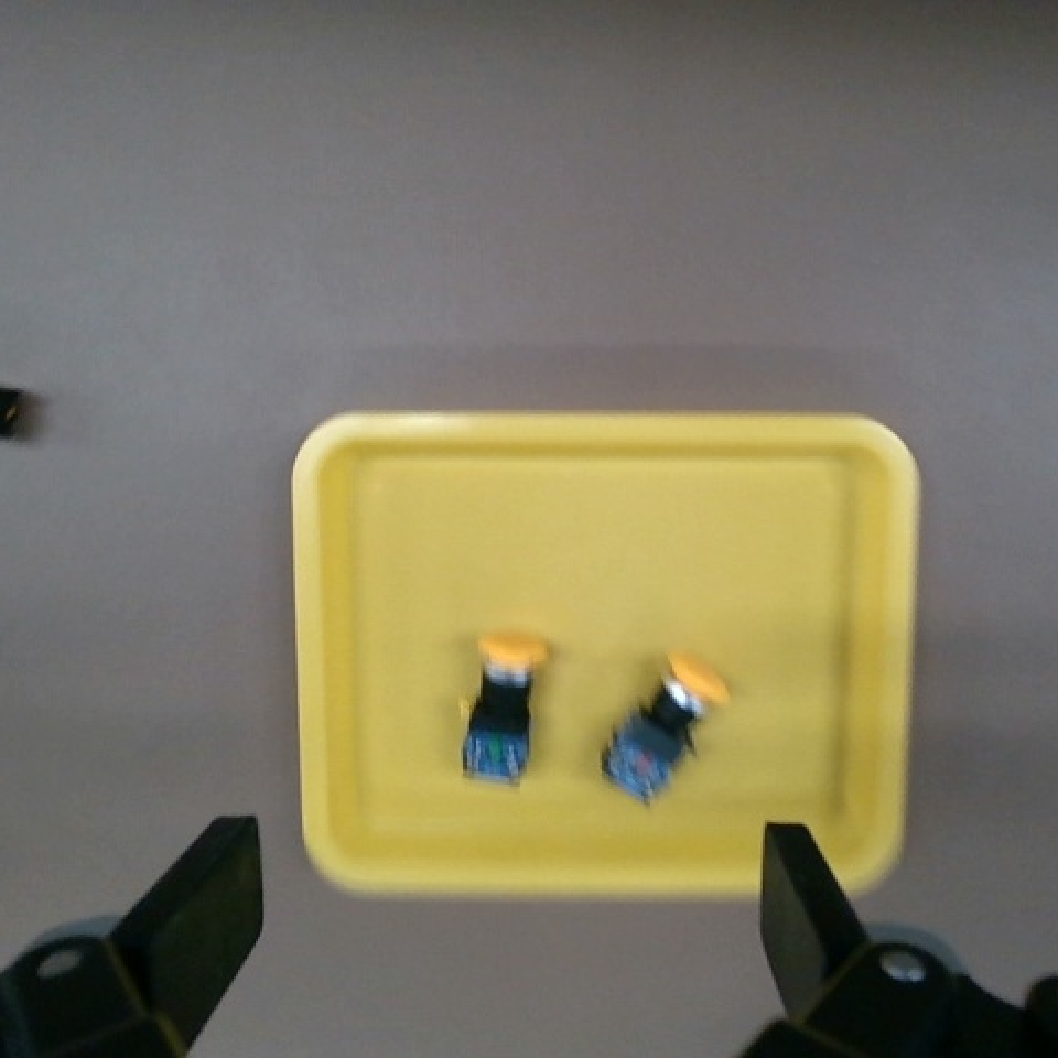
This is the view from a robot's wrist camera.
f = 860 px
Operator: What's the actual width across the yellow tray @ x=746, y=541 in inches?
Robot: 13.2 inches
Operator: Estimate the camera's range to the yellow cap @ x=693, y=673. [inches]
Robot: 18.7 inches
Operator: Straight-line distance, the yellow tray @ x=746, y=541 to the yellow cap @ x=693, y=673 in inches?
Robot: 3.2 inches
